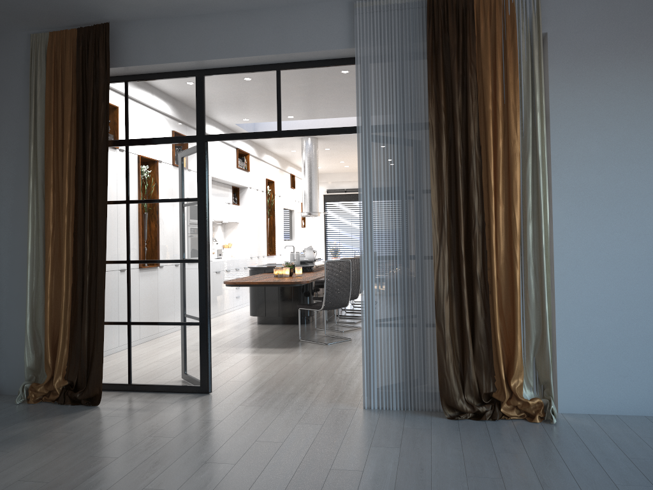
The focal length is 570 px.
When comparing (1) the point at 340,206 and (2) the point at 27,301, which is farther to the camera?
(1) the point at 340,206

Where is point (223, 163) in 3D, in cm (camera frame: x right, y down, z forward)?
(-185, -121, 1016)

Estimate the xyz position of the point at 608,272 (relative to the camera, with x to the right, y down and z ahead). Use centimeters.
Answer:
(197, 30, 394)

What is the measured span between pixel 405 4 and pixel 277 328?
17.2ft

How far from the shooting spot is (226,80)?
4705 millimetres

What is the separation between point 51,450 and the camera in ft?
11.3

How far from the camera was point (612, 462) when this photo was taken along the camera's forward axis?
3084 mm

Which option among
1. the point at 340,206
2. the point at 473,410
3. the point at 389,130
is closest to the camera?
the point at 473,410

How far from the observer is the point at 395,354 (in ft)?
13.6

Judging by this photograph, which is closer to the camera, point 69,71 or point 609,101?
point 609,101

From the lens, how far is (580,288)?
156 inches

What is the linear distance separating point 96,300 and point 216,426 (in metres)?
1.45

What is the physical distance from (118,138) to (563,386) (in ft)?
13.3

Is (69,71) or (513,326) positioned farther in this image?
(69,71)

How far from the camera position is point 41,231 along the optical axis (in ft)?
15.3

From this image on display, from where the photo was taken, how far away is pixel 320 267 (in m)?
9.09

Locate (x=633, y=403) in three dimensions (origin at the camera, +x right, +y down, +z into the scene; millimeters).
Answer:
(2115, 1194, 3895)

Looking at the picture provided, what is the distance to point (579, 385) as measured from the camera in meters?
3.96

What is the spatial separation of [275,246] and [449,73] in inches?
379

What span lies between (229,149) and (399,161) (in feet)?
22.4

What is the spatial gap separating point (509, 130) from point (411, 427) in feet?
7.03

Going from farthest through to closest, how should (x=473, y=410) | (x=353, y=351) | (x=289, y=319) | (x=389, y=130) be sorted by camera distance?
(x=289, y=319)
(x=353, y=351)
(x=389, y=130)
(x=473, y=410)

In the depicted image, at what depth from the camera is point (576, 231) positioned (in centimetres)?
398
